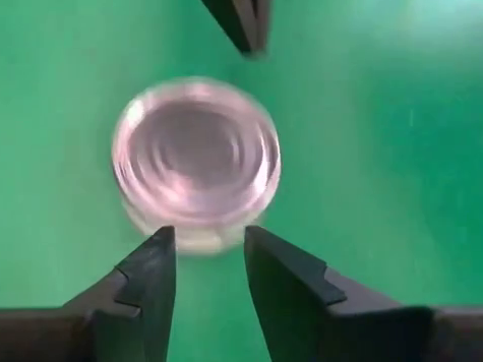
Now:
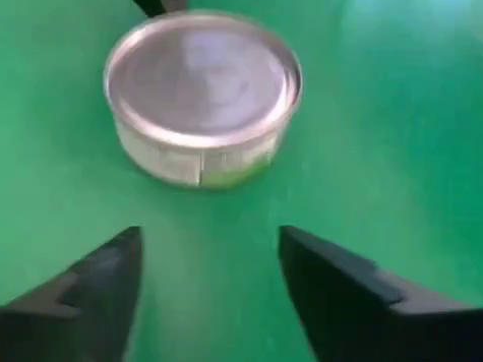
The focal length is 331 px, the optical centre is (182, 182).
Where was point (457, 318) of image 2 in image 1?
on the gripper
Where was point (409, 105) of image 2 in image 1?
[454, 209]
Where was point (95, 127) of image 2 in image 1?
hidden
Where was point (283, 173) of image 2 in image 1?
hidden
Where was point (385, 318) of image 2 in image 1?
on the gripper
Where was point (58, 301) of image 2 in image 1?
on the gripper
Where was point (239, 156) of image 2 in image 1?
hidden
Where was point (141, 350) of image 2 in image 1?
out of view
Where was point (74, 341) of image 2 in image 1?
on the gripper
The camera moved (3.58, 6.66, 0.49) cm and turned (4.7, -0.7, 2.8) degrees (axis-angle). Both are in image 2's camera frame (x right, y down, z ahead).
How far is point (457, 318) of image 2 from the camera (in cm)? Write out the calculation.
Same point in image 1: it moves with the camera, so can't triangulate
Depth ≈ 4.5 cm
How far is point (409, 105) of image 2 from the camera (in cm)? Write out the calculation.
Same point in image 1: (454, 209)
Lens distortion: small
With the camera's turn undone = (454, 209) rotated by (-4.7, 0.7, -2.8) degrees = (465, 223)
Disparity in y = 223 - 105 = 118 px
Pixels from centre = 223 - 182 = 41 px
Depth = (focal length * move down - pixels from centre * move ahead) / disparity = (331 * 6.66 - 41 * 0.49) / 118 = (2204.46 - 20.09) / 118 = 2184.37 / 118 = 18.5 cm
